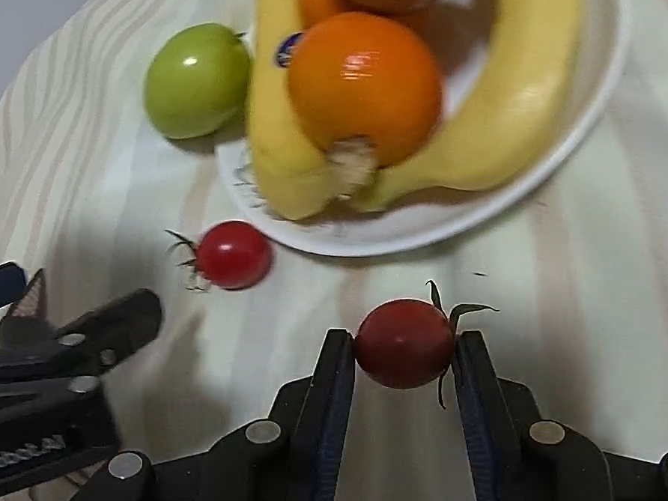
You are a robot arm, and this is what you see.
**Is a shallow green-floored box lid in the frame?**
no

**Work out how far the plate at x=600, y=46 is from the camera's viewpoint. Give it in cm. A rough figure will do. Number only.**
14

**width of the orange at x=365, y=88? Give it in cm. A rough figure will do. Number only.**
5

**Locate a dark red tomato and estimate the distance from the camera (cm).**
x=404, y=342, 11 centimeters

